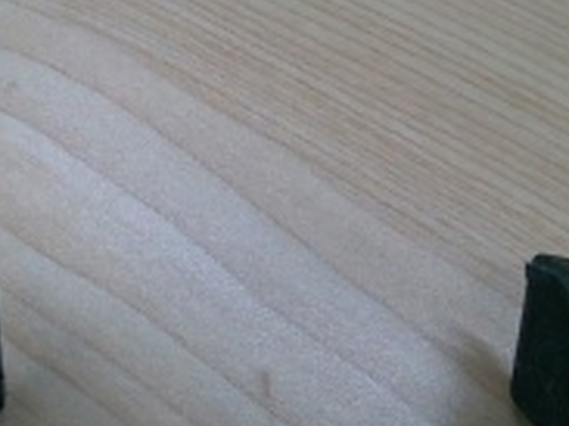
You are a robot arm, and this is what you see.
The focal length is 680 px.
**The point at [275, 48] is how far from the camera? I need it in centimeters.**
Somewhere near 14.1 cm.

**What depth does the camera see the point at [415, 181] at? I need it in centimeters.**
Maybe 12.6 cm.

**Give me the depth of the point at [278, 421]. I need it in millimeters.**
That's 100 mm.

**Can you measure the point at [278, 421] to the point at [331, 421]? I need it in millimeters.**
Somewhere around 8 mm.

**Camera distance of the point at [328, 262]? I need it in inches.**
It's about 4.5 in away.

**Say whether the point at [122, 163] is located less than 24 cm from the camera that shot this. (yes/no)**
yes

